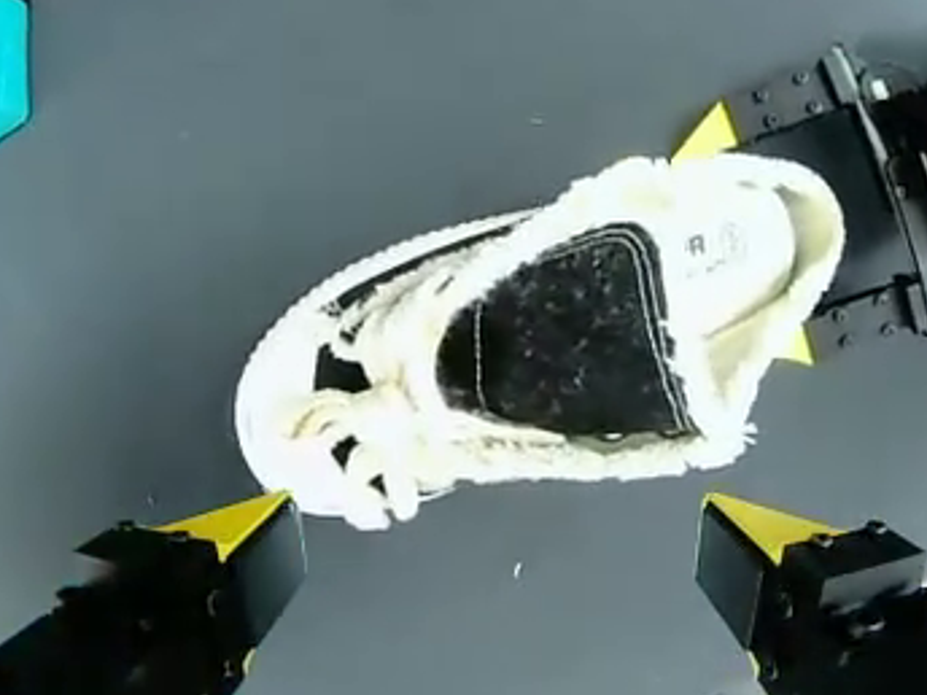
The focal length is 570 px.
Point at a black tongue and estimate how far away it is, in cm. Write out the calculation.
Pixel: (561, 348)
Opposite edges: (538, 260), (570, 435)
Span in the image = sqrt((570 - 538)^2 + (435 - 260)^2) = 178 px
Real span: about 5.1 cm
Distance = focal length * real span / span in the image = 570 * 5.1 / 178 = 16.3 cm
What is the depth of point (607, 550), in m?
0.26
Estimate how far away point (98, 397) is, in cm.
24.0
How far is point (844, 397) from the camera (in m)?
0.26
